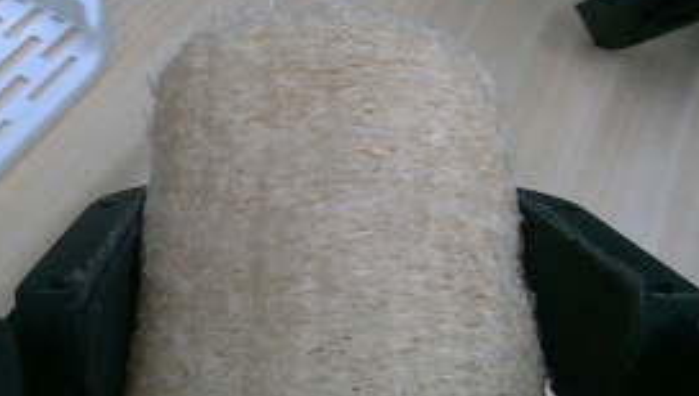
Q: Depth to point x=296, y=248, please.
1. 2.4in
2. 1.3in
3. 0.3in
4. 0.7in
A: 1.
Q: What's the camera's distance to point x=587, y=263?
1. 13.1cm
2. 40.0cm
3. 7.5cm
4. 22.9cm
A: 3.
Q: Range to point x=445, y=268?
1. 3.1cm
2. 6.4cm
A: 2.
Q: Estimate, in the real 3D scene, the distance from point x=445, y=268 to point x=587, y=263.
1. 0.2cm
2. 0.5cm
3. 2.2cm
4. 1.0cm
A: 3.
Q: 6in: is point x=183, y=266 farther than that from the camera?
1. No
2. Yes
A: 1.
